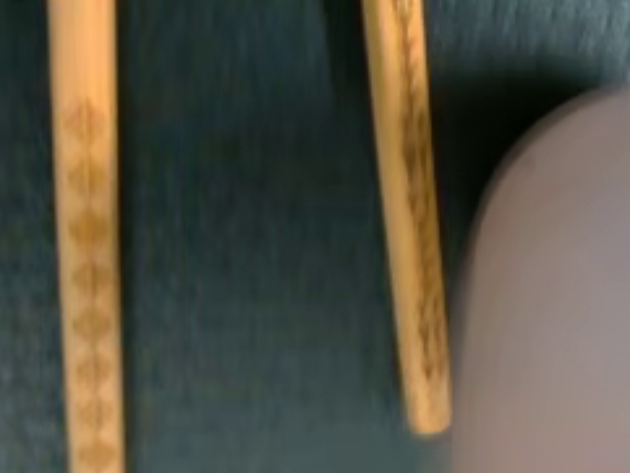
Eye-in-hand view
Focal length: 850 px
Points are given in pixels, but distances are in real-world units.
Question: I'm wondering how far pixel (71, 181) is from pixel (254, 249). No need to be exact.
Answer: 3 centimetres.

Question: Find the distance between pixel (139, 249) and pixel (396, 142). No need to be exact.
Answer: 4 centimetres.

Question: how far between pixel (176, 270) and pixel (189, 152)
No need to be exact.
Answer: 2 centimetres.

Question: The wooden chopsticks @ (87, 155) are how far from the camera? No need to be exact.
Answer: 12 centimetres.

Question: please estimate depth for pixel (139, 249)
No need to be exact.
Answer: 13 centimetres.

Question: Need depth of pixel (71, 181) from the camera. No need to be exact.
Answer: 12 centimetres.

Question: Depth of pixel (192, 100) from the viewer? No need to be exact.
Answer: 12 centimetres.

